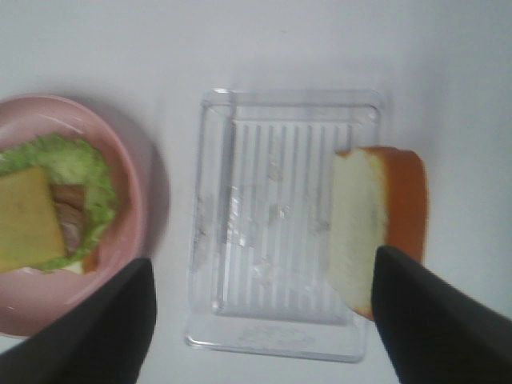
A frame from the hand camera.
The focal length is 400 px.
<question>In the frame, are the gripper jaws left or right of the slice?</question>
<answer>Right.</answer>
<question>Is moving left what the plate near column 36, row 298 must do to come in line with the stationary gripper? Reply YES or NO.</question>
<answer>NO.</answer>
<question>Which vertical direction in the image is the slice from the plate near column 36, row 298? Answer up or down.</question>
<answer>Up.</answer>
<question>Moving 34 cm along the pointing direction, do the gripper's fingertips overshoot the slice? Reply YES or NO.</question>
<answer>YES.</answer>
